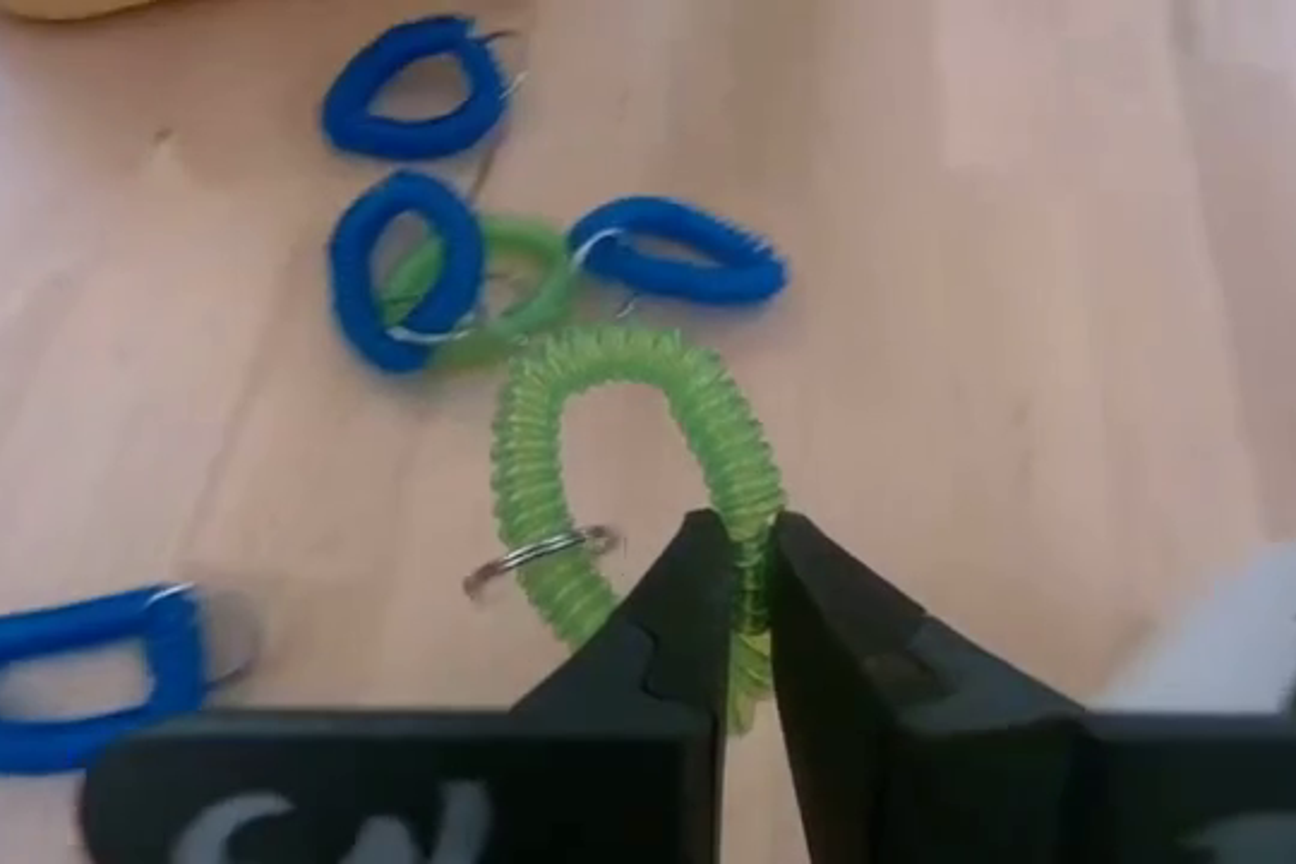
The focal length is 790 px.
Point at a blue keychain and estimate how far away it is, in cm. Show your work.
Pixel: (366, 133)
Endpoints: (322, 112), (500, 72)
Size in the image = √((500 − 322)² + (112 − 72)²) = 182 px
Physical size ≈ 5.2 cm
Depth = focal length × physical size / size in the image = 790 × 5.2 / 182 = 22.6 cm
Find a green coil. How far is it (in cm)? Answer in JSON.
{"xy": [591, 356], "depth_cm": 11.6}
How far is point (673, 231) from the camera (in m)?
0.223
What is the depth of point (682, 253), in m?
0.226
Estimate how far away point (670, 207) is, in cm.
22.3
